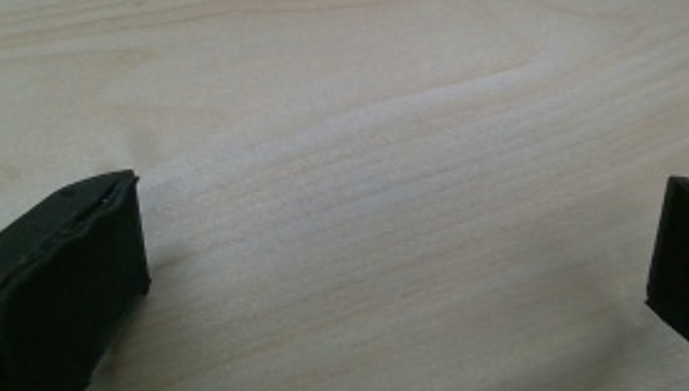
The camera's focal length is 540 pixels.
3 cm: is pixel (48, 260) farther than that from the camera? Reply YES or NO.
YES

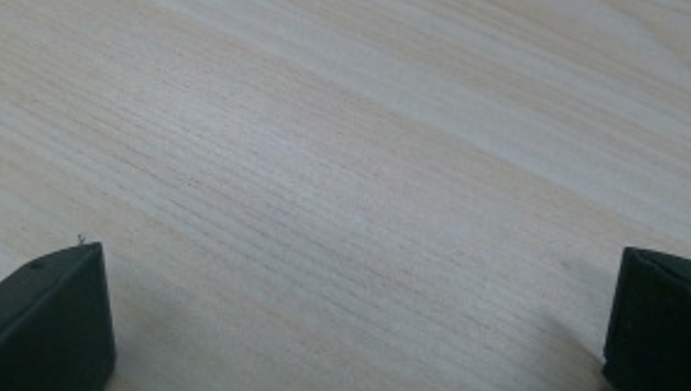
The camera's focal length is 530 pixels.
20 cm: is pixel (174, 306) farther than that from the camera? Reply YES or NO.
NO

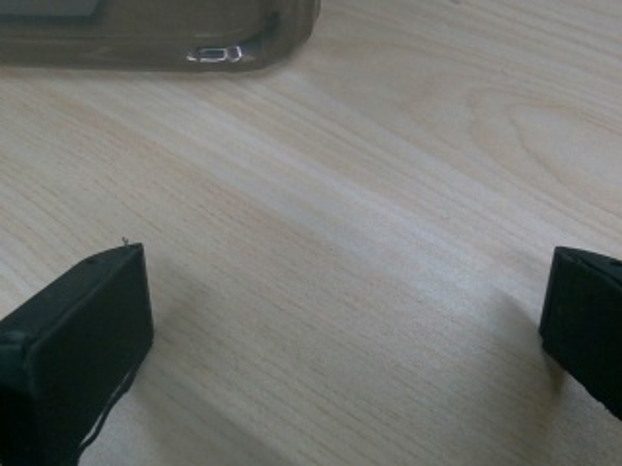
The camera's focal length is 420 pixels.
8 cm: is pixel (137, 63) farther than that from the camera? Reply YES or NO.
YES

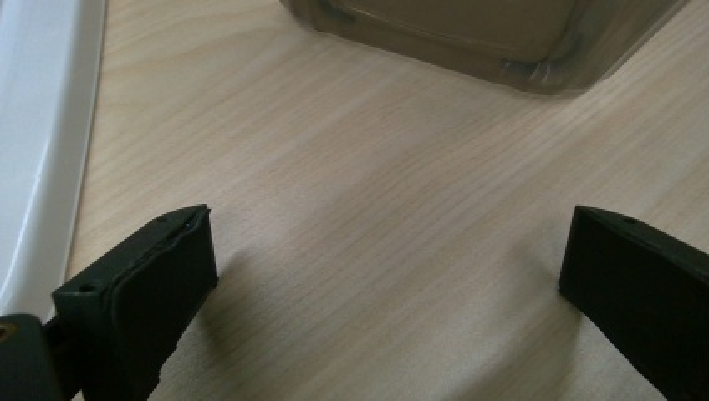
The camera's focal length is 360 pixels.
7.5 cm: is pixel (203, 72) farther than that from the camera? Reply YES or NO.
YES

